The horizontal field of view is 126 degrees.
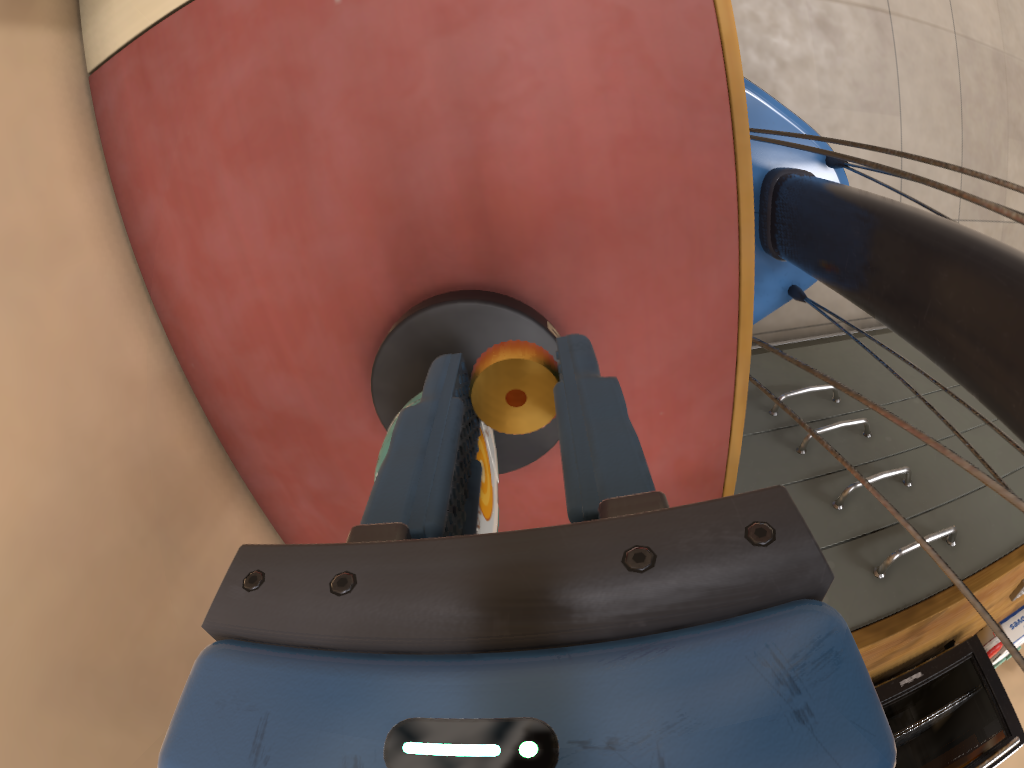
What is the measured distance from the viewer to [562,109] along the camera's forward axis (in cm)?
22.8

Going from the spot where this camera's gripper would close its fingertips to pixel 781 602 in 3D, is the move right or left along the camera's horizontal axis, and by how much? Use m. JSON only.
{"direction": "right", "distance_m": 0.033}

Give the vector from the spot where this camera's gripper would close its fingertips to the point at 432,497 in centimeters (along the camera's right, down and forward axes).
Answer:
(-1.8, 2.4, -6.2)

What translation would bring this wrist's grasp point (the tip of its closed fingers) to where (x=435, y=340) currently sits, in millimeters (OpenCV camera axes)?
(-47, -25, 123)

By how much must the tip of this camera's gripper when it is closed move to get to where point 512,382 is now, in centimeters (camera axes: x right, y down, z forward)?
(-0.1, 0.0, -1.2)

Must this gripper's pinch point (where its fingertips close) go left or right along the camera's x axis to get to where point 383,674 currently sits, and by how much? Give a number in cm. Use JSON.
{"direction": "left", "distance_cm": 1.7}

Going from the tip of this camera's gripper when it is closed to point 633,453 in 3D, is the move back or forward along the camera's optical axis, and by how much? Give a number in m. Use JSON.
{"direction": "back", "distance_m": 0.063}

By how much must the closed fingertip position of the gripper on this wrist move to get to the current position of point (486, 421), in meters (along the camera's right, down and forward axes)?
(-0.010, 0.013, -0.004)

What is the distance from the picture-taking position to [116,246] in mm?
248

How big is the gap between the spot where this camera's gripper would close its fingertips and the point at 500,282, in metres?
0.143

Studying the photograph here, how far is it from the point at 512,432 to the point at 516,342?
0.030 m

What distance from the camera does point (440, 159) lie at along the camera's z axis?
244 millimetres

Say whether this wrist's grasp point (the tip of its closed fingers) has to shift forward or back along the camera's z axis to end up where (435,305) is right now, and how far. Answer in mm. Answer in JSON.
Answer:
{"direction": "forward", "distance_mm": 114}

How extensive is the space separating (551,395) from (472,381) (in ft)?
0.082

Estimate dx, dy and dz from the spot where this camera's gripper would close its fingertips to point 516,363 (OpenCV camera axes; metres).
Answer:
(0.000, -0.005, -0.015)

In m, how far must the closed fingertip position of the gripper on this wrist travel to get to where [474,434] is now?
0.023

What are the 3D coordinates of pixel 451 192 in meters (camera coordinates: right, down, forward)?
(-0.035, -0.112, 0.254)

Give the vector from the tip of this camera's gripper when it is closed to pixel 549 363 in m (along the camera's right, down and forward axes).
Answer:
(0.010, -0.005, -0.012)

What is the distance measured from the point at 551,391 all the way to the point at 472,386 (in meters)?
0.024

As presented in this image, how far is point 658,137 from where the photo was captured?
0.234 m
